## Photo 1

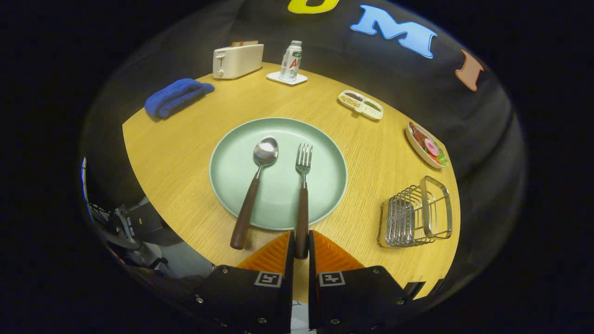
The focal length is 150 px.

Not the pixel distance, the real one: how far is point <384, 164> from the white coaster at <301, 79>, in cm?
About 45.9 cm.

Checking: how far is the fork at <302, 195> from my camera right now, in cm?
About 18.9 cm.

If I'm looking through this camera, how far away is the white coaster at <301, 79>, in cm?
About 47.0 cm.

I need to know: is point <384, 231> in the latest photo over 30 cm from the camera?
No.

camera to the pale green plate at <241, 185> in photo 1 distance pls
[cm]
About 19.7 cm.

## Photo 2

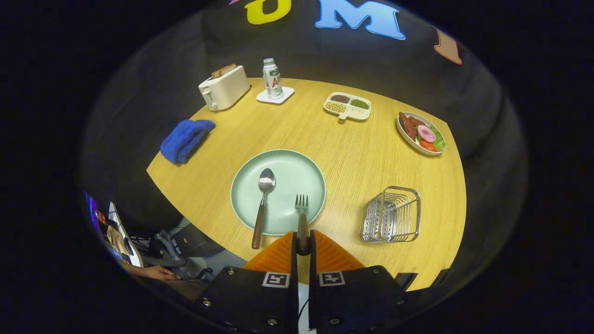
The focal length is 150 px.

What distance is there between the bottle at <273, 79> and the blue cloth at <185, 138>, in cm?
About 37.1 cm.

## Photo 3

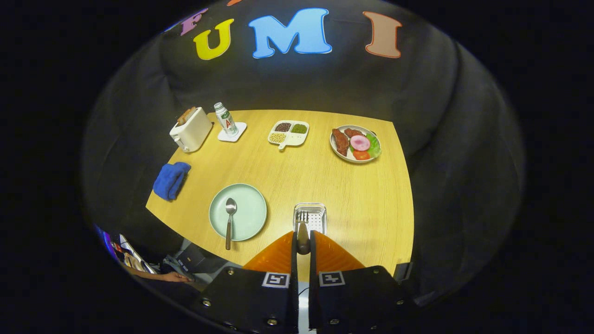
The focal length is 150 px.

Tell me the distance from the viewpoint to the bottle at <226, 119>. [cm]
About 56.7 cm.

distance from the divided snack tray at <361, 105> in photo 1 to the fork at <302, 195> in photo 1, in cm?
About 40.9 cm.

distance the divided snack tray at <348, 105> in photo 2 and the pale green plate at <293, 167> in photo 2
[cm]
About 32.6 cm.

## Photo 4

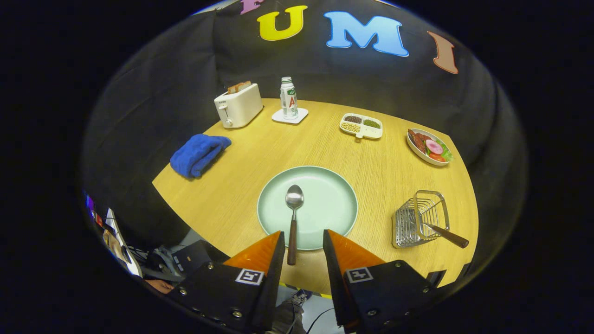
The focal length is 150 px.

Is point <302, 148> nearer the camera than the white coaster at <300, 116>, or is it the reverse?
Point <302, 148>.

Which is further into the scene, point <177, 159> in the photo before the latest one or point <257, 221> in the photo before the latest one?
Point <177, 159> in the photo before the latest one.

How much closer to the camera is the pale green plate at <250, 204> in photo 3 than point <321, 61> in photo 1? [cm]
8.5 cm.

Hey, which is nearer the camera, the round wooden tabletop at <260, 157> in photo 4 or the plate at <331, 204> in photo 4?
The plate.

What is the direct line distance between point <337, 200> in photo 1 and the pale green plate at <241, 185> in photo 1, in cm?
About 13.0 cm.

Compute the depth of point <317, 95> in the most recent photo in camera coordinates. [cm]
About 69.3 cm.

